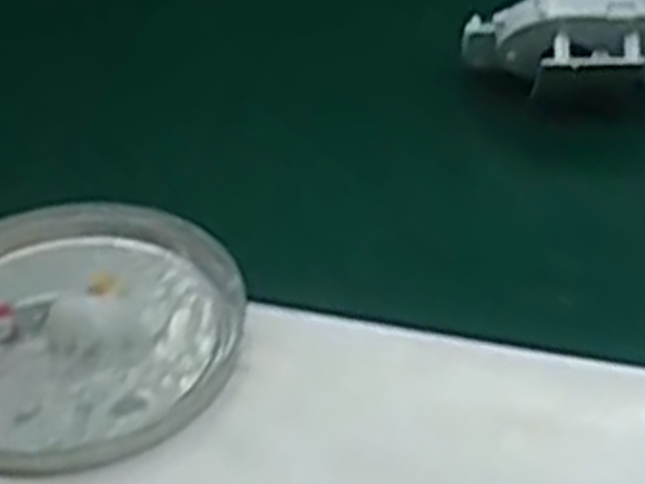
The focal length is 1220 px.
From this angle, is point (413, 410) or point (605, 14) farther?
point (605, 14)

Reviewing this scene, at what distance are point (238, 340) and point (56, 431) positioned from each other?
0.242 feet

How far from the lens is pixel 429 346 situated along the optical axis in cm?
45.3

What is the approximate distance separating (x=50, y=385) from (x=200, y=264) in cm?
8.0

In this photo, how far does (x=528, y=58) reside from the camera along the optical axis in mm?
571

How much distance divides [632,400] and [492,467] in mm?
62

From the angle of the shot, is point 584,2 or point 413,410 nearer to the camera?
point 413,410

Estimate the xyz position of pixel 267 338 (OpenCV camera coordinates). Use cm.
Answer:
(-2.0, 3.6, 45.2)

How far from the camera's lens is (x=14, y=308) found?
46.7 centimetres

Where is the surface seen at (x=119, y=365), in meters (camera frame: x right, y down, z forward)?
(-0.074, 0.045, 0.447)

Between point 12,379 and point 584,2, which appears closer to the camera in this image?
point 12,379

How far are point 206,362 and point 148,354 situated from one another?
0.071 feet

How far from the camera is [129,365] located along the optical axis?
447mm

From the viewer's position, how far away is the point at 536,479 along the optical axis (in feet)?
1.34

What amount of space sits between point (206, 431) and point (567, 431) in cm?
12.5

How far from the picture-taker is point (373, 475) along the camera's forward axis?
16.02 inches

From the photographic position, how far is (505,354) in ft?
1.48

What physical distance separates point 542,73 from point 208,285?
7.67 inches

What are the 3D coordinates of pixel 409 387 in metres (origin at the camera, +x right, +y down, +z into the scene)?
(0.031, 0.052, 0.437)

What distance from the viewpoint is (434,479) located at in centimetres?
40.7

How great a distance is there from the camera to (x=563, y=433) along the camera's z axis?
0.42 meters
